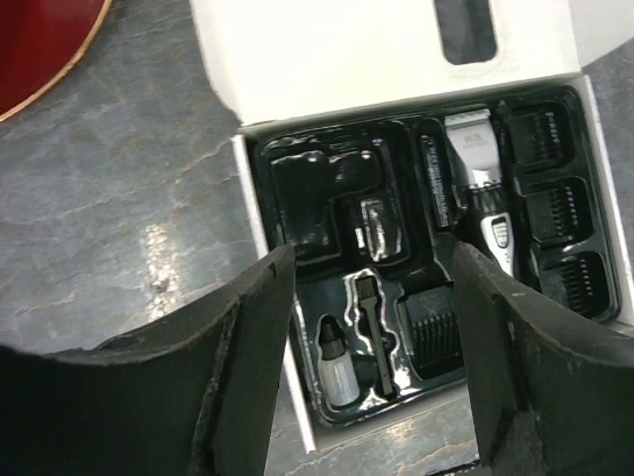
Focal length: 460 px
With the gripper fingers opening to 40 mm, is the small white bottle narrow enough to fit between them? (Y/N)
Y
Going by the picture alone, is the box at pixel <323, 19> up or down from the small white bottle? One word.
up
